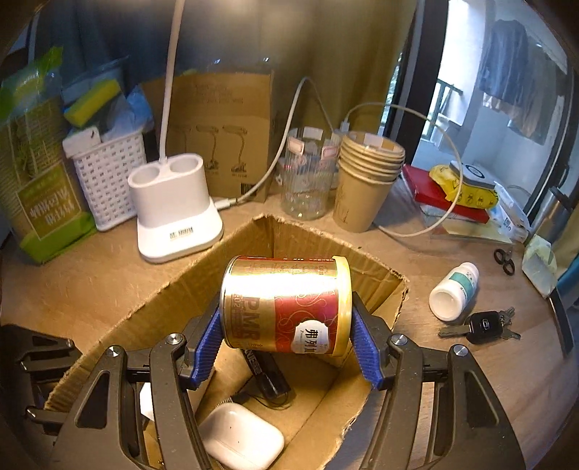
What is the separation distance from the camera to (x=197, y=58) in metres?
0.226

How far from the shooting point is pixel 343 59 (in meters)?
0.255

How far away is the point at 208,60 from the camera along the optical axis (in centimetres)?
22.9

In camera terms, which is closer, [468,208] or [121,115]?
[121,115]

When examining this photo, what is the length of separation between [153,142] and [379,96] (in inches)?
13.66

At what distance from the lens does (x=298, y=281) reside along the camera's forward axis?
0.101 metres

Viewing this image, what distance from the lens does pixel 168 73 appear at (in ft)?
0.452

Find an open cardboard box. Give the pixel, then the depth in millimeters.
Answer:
(151, 300), 114 millimeters

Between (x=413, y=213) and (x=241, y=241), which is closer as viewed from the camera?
(x=241, y=241)

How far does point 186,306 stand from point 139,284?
0.307ft

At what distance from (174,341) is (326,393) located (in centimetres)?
12.4

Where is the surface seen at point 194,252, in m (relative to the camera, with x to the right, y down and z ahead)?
(-0.099, 0.018, 0.227)

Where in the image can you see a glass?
(308, 173)

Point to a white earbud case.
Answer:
[242,437]

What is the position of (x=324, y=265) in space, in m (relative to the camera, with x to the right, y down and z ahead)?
(0.019, 0.014, 0.107)

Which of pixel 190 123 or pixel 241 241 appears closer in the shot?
pixel 241 241

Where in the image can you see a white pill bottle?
[453,292]

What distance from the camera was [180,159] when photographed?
0.752ft

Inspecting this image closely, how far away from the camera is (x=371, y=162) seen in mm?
201

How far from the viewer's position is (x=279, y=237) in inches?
7.61

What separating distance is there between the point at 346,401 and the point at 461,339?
0.176 m
